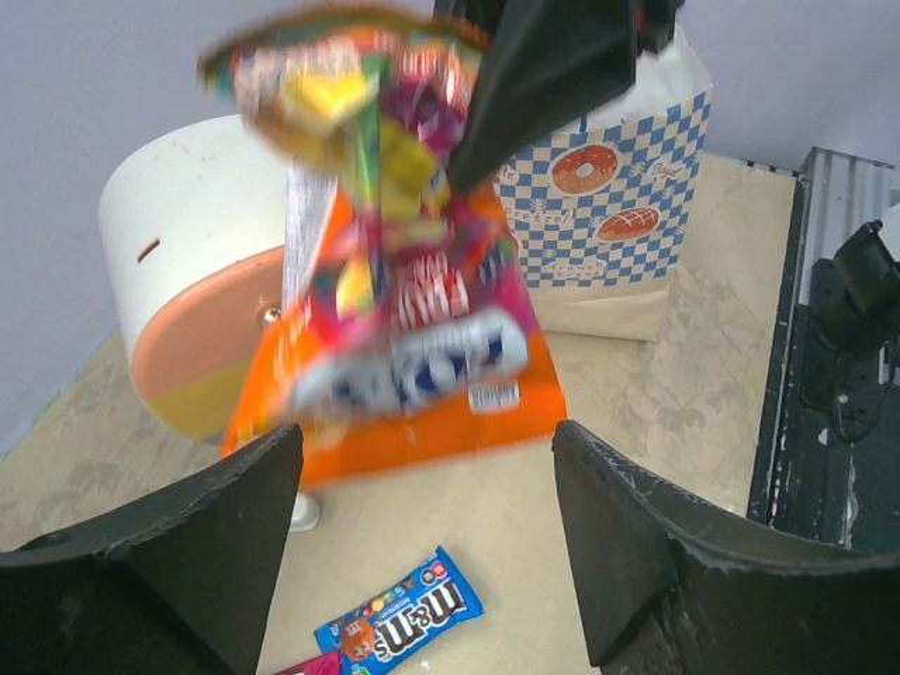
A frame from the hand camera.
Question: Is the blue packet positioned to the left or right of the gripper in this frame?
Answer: left

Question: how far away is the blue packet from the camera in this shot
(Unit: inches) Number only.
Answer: 17.6

